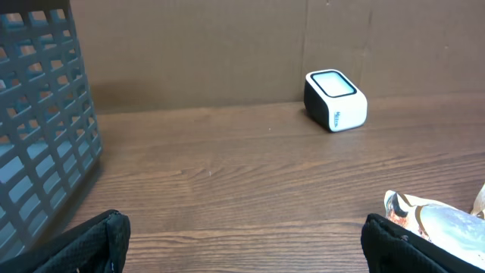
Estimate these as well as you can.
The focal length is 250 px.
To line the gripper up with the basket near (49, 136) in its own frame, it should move 21.1 centimetres left and 4.4 centimetres down.
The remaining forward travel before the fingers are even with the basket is 16.8 centimetres.
